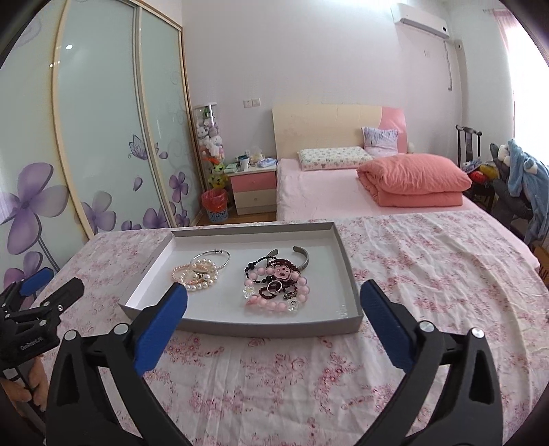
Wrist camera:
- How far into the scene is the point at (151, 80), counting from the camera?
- about 1.20 meters
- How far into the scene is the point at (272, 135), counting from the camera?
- about 2.09 meters
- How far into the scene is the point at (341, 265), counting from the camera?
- about 0.30 meters
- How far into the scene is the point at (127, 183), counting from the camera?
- about 1.11 meters
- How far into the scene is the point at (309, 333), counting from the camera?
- about 0.21 meters
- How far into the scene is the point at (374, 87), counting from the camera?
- about 1.75 meters
